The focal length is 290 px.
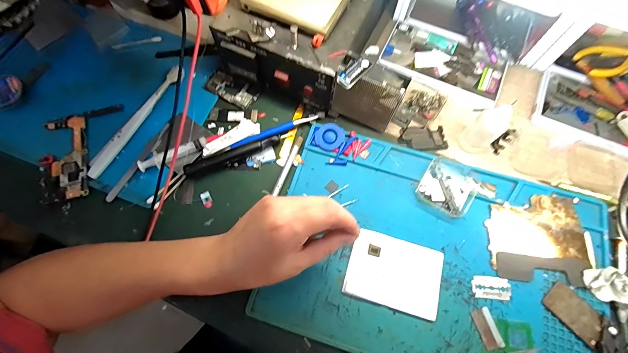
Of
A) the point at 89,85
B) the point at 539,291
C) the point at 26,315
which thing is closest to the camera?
the point at 26,315

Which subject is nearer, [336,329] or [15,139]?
[336,329]

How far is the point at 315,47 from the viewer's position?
0.340 m

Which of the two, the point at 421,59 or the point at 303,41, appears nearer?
the point at 303,41

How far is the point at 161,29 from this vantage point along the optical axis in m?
0.453

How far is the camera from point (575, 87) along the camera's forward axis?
424 mm

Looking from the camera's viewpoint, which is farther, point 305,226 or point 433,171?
point 433,171

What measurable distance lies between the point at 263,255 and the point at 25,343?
0.774 feet

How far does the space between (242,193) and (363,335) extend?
8.37 inches

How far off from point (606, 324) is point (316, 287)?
12.15 inches

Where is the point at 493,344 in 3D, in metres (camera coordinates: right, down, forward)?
(0.188, 0.176, 0.305)

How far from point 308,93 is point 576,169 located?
14.20 inches

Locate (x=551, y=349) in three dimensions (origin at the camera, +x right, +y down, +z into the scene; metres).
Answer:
(0.249, 0.182, 0.306)

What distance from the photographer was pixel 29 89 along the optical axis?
40.9 cm

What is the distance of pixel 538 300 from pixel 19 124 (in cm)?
70.0

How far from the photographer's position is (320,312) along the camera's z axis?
1.041ft

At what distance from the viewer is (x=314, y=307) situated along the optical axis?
1.046ft

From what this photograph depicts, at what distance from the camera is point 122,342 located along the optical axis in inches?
36.91

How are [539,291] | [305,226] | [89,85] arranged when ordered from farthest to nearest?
[89,85] > [539,291] > [305,226]

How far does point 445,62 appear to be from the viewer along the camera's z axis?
17.38 inches

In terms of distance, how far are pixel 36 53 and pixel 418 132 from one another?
1.889 ft

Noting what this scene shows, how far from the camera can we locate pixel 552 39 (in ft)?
1.288

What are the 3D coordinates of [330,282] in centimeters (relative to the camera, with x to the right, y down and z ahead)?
(1.9, 11.9, 32.7)
